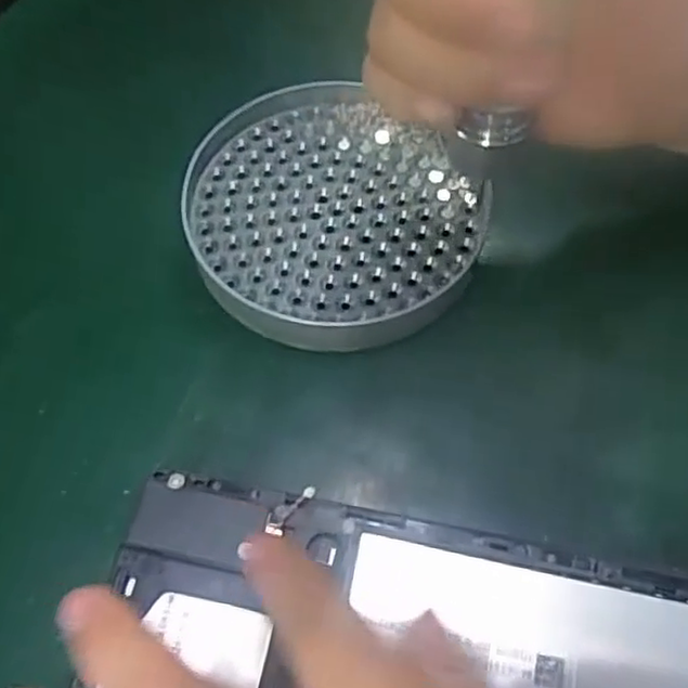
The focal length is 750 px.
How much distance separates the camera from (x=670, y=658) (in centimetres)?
20.4

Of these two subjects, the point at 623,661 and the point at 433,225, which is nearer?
the point at 623,661

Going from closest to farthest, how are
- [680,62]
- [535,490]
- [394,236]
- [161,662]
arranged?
[161,662], [680,62], [535,490], [394,236]

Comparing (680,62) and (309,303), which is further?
(309,303)

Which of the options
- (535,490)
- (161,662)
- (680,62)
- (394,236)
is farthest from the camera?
(394,236)

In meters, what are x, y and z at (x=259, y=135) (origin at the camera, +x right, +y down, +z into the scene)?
(-0.035, -0.086, 0.306)

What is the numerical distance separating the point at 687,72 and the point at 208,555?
186mm

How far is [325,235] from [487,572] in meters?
0.137

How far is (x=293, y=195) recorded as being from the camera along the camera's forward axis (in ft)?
0.958

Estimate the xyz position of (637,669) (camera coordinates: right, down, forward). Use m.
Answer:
(0.079, 0.087, 0.202)

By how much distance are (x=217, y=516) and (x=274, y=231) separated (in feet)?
0.379

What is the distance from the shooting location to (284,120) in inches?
12.22

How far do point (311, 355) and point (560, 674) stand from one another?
129 mm

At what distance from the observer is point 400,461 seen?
0.253 metres

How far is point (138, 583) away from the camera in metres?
0.210

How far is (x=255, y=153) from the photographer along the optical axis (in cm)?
30.2

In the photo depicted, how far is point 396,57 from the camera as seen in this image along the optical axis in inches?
8.01

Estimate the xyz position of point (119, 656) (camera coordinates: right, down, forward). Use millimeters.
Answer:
(-52, 72, 172)

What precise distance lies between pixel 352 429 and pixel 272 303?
2.13 inches

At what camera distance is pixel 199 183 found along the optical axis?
0.963ft

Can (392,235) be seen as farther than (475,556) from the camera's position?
Yes

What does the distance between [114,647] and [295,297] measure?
0.443ft

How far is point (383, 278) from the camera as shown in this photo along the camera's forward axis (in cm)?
27.4
